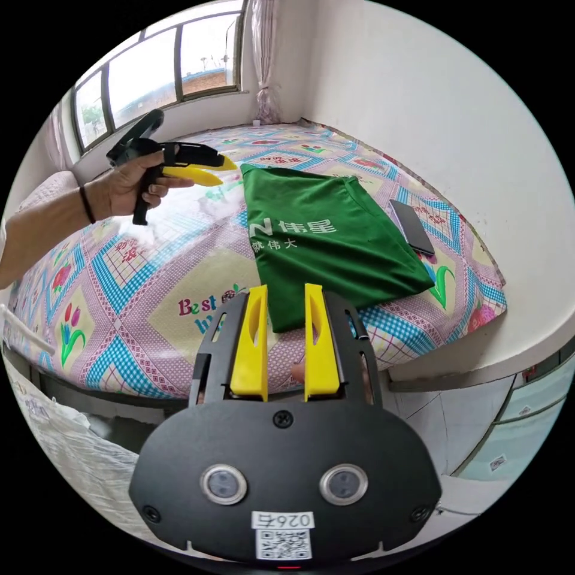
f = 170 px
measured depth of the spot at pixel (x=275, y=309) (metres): 0.23
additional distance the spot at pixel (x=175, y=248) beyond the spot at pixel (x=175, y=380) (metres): 0.10
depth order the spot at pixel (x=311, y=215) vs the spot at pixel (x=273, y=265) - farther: spot at pixel (x=311, y=215)
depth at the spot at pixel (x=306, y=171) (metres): 0.46
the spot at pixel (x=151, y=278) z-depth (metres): 0.24
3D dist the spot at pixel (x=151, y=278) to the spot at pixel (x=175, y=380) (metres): 0.18
